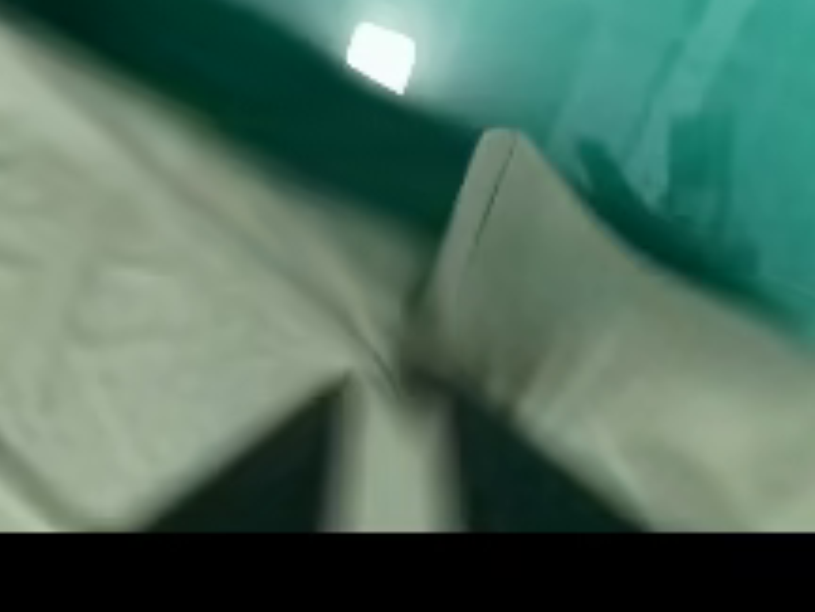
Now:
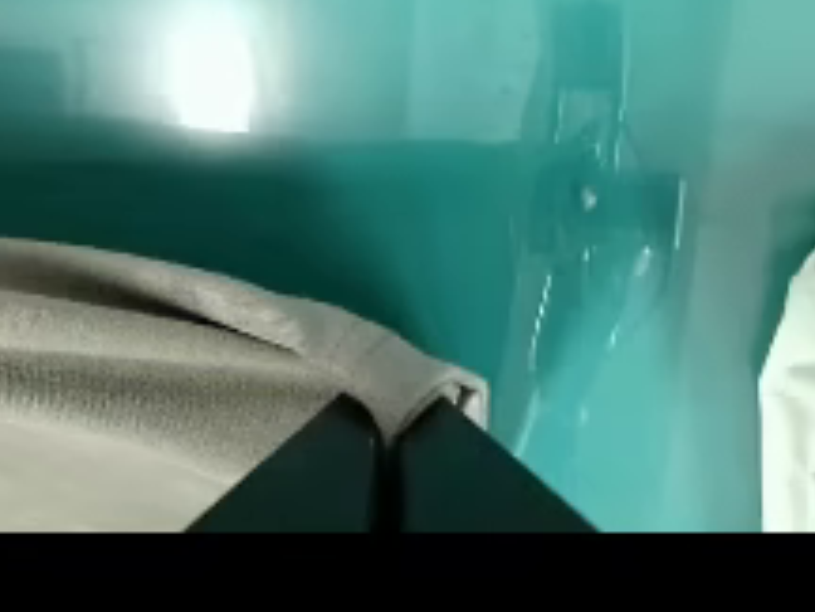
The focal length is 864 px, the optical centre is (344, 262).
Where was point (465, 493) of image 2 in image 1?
on the gripper
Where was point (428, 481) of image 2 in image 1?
on the gripper
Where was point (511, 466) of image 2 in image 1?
on the gripper
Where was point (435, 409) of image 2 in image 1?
on the gripper
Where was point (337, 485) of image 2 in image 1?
on the gripper
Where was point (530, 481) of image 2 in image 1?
on the gripper
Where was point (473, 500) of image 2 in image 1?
on the gripper
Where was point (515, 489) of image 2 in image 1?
on the gripper
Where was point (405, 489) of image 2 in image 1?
on the gripper
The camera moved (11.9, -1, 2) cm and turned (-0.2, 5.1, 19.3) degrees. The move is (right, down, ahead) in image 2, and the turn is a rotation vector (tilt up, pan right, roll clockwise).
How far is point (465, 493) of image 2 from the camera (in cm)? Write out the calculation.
Match in image 1: it moves with the camera, so can't triangulate
Depth ~ 11.4 cm
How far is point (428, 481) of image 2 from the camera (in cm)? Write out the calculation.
Match in image 1: it moves with the camera, so can't triangulate
Depth ~ 11.9 cm
